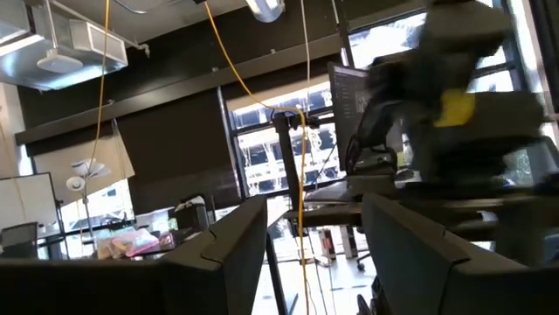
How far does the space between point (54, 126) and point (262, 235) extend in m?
4.498

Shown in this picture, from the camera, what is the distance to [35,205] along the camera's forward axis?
11.099 feet

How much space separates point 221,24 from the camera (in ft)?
10.465

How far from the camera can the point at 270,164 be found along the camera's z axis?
340.5 cm

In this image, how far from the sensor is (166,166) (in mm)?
3467

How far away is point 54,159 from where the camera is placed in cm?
356.6

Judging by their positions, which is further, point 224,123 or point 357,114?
point 224,123

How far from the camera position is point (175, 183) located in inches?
136.18

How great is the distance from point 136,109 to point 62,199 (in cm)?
153.3

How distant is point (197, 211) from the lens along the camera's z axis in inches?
92.22

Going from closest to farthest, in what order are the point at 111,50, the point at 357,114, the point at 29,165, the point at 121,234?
the point at 357,114
the point at 121,234
the point at 111,50
the point at 29,165

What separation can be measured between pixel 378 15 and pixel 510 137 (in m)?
3.260

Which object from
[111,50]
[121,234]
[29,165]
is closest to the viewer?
[121,234]

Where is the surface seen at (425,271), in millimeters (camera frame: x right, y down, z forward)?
(33, 25, 64)

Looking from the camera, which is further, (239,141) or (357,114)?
(239,141)

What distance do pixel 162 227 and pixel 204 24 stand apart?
90.23 inches

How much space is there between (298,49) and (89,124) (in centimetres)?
270.6

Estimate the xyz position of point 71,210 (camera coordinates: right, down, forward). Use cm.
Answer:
(-270.3, 64.1, 358.0)

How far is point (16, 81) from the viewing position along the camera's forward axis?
9.683ft

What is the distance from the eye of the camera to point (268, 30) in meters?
3.130

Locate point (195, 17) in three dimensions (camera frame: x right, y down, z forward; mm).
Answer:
(-949, -1563, 3063)

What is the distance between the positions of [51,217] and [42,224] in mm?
129
